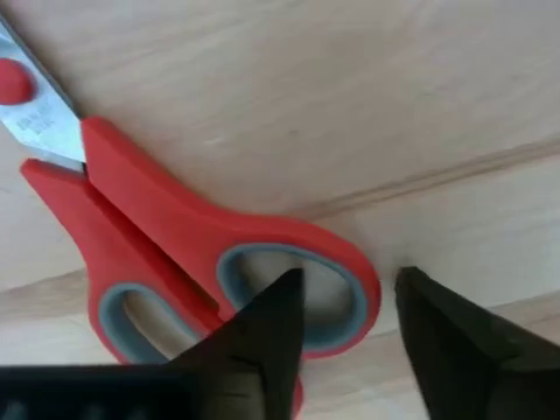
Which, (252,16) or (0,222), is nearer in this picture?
(252,16)

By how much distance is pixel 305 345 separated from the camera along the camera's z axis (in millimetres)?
106

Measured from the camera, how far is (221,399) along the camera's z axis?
4.2 centimetres

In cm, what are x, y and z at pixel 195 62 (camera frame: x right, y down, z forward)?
(-1.9, -3.4, 8.9)

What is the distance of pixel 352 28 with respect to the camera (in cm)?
8.3

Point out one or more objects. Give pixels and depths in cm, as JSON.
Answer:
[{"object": "red-handled scissors", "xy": [186, 251], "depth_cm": 9.5}]

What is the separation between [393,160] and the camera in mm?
92

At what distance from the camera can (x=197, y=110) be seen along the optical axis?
93 millimetres

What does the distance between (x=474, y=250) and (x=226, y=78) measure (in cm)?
7.7

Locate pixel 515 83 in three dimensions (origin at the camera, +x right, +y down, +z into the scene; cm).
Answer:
(5.4, -2.9, 8.3)

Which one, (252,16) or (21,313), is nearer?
(252,16)

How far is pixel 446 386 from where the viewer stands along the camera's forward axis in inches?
2.79

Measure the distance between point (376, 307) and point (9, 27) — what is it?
109mm

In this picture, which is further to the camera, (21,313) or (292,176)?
(21,313)

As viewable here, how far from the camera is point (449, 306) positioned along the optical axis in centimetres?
7.5

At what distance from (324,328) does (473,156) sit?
60 millimetres

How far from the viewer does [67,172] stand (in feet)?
0.31

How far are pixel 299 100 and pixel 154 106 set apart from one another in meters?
0.04
